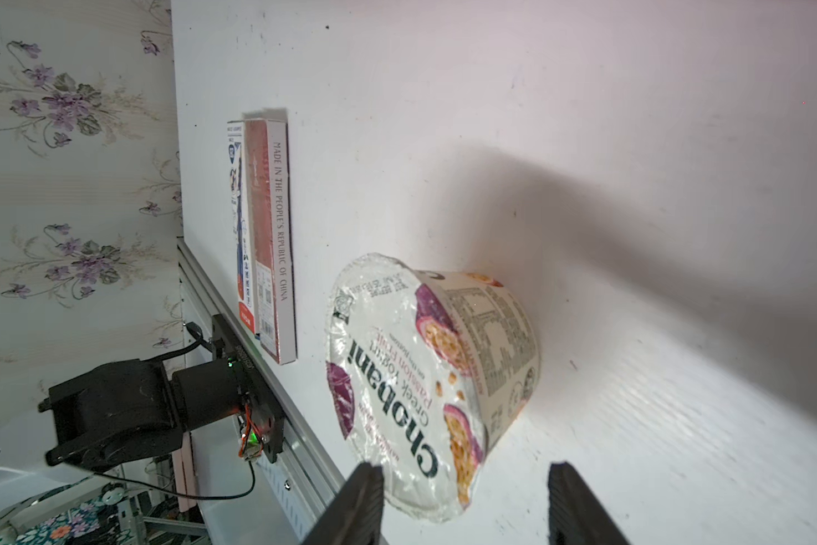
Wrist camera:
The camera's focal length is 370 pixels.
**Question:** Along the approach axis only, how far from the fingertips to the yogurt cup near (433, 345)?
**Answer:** 1.2 in

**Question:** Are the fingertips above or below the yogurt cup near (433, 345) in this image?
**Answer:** Below

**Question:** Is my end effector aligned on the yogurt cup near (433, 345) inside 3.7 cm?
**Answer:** Yep

